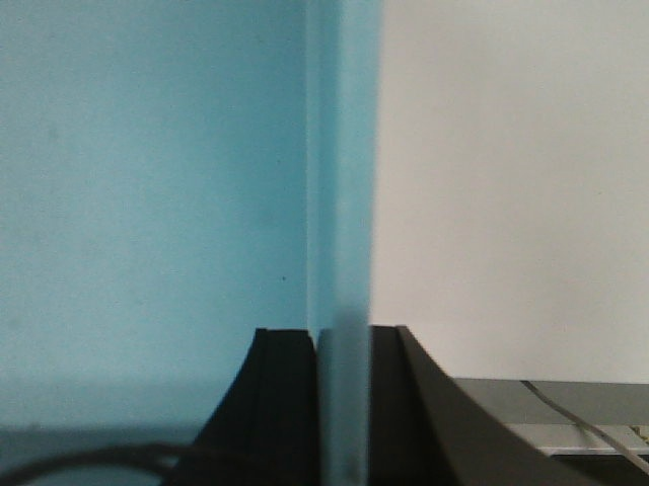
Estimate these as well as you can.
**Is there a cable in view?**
Yes, at the lower right.

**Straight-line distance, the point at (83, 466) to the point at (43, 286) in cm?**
Around 9.0 centimetres, point to point.

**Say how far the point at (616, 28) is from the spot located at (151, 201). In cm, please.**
About 23.1 centimetres.

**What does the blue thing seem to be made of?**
It looks like smooth plastic or painted sheet material.

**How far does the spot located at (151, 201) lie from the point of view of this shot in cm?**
It's about 20.3 centimetres away.

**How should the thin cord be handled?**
Gently, without pulling or snagging it.

